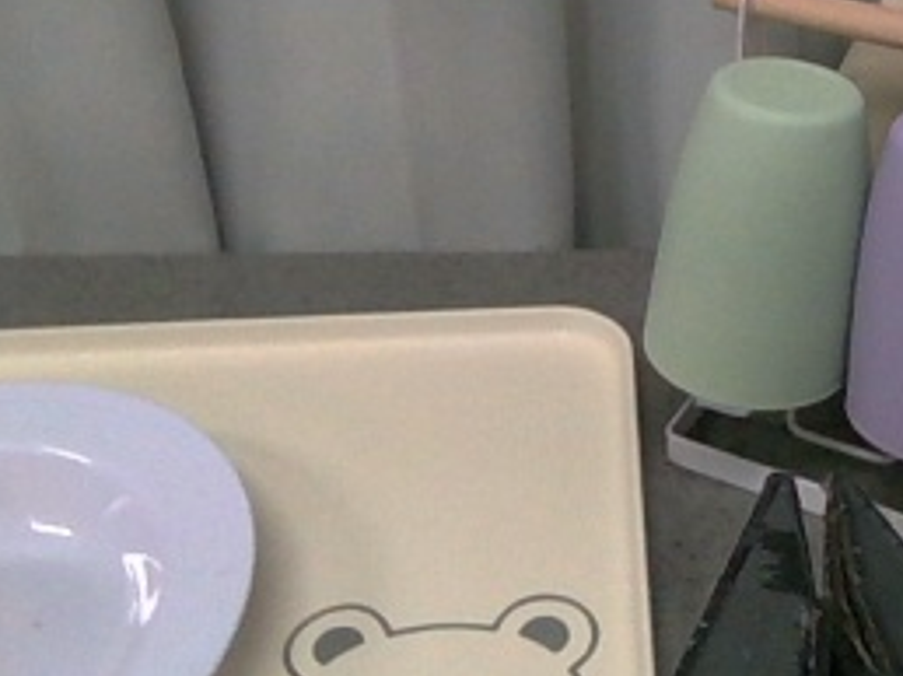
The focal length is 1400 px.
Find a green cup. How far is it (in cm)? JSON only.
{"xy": [747, 316], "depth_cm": 46.7}
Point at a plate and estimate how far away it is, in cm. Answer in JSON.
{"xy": [71, 520], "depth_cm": 50.5}
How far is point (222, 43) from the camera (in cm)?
63.5
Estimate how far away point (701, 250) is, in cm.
46.9
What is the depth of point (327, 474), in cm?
53.5
